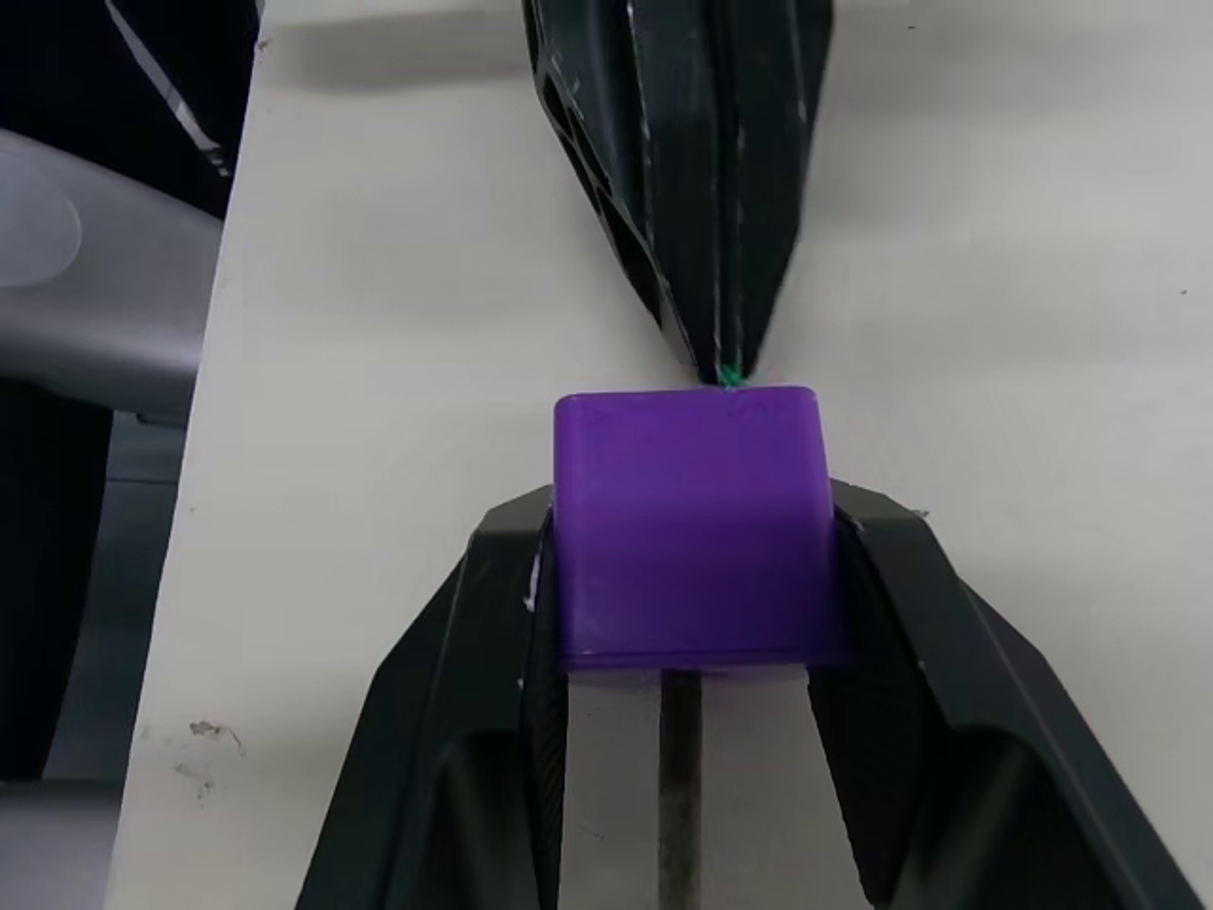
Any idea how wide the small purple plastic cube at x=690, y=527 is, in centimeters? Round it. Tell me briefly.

That'd be about 3 cm.

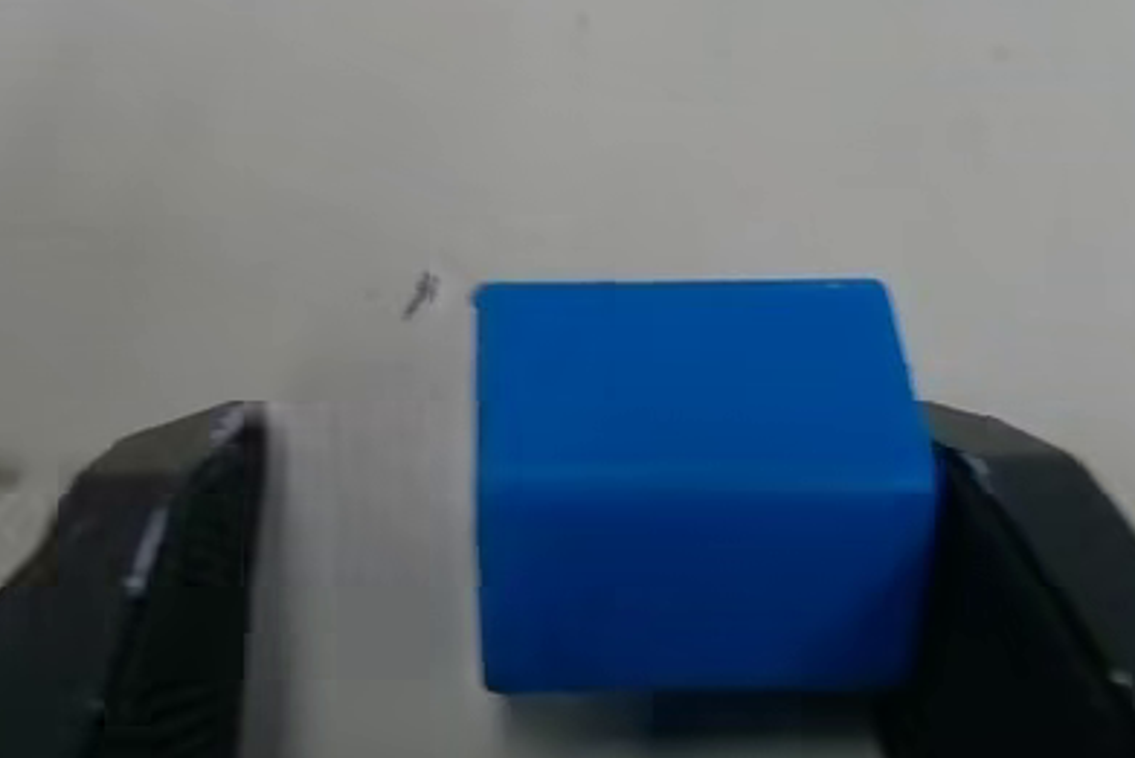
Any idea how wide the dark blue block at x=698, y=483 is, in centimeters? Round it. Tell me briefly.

That'd be about 3 cm.

